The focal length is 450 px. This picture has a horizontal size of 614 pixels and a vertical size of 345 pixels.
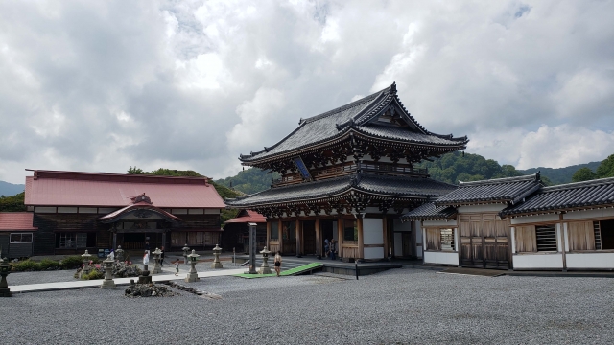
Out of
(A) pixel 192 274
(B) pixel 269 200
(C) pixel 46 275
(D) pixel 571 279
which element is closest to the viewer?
(D) pixel 571 279

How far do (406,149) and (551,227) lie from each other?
10799 millimetres

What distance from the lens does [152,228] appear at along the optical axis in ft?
123

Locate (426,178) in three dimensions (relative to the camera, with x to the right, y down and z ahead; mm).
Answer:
(8061, 421, 30188)

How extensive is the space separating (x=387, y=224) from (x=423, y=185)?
4.29 metres

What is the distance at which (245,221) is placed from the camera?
42.9m

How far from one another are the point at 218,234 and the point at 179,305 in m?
29.9

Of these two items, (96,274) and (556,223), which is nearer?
(556,223)

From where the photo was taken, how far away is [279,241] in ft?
102

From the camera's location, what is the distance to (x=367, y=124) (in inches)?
1097

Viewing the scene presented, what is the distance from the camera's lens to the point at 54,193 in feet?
126

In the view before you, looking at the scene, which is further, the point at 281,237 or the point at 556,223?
the point at 281,237

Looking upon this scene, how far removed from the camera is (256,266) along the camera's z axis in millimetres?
28031

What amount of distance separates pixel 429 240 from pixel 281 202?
9.74 meters

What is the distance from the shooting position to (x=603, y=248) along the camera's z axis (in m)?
17.0

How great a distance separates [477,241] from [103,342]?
1687cm

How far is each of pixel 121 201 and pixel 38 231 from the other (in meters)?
6.84

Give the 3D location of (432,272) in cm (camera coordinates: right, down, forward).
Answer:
(597, 478, 2131)

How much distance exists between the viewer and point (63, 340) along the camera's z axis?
969 cm

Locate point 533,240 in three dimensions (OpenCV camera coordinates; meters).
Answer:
(9.58, 2.86, 18.89)

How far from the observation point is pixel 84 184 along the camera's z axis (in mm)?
41656

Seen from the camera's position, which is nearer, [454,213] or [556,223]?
[556,223]

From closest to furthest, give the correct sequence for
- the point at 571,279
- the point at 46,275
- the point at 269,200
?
the point at 571,279 < the point at 46,275 < the point at 269,200
